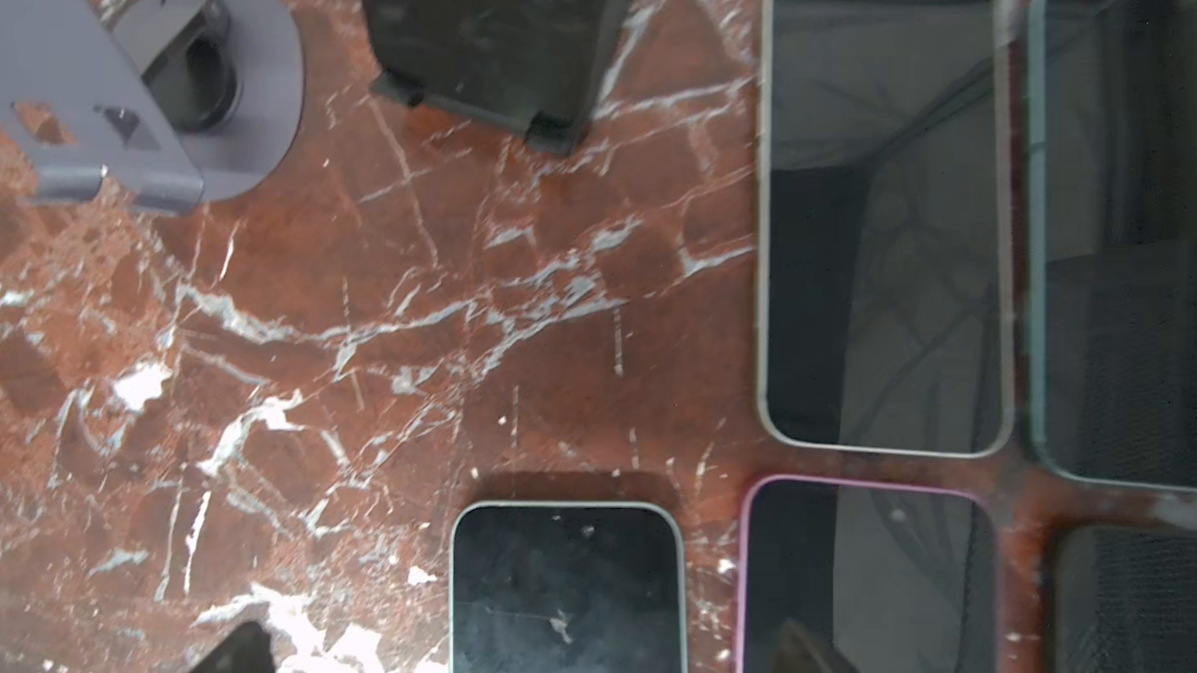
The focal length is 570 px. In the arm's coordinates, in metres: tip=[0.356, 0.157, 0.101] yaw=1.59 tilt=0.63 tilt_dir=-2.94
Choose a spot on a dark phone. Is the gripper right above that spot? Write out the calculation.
Dark phone: at (1164, 331)
Spot straight below the gripper: (543, 539)
Error right in the picture ≈ 0.183 m
Error up in the picture ≈ 0.058 m
Picture right, in the arm's axes = (cos(yaw), sin(yaw)) = (cos(1.59), sin(1.59)) = (-0.019, 1.000)
Picture up, in the arm's axes = (-sin(yaw), cos(yaw)) = (-1.000, -0.019)
Move = error right * picture right + error up * picture up = 0.183 * (-0.019, 1.000) + 0.058 * (-1.000, -0.019) = (-0.061, 0.182) m
New position = tip + move = (0.356, 0.157) + (-0.061, 0.182) = (0.295, 0.339) m
Distance to move = sqrt((-0.061)^2 + 0.182^2) = 0.192 m
Lined up (within 0.02 m)? 0.192 >= 0.02, so no
